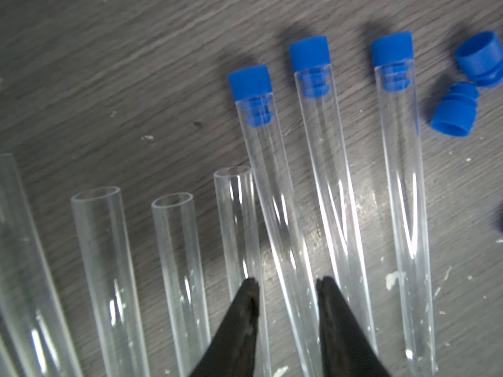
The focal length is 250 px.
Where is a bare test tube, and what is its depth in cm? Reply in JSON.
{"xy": [99, 215], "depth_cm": 10.0}
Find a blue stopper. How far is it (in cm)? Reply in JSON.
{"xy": [455, 115], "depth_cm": 10.6}
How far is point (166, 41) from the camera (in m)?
0.098
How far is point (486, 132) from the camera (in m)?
0.125
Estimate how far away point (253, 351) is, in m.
0.088
